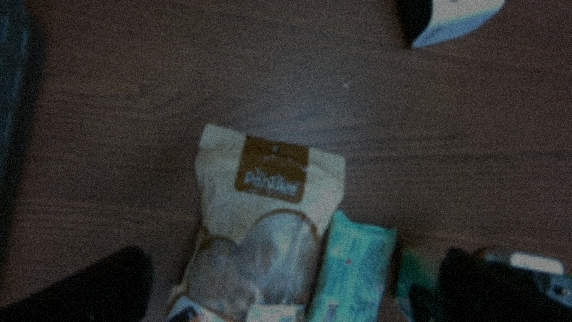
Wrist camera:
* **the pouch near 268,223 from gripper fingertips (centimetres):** 19.1
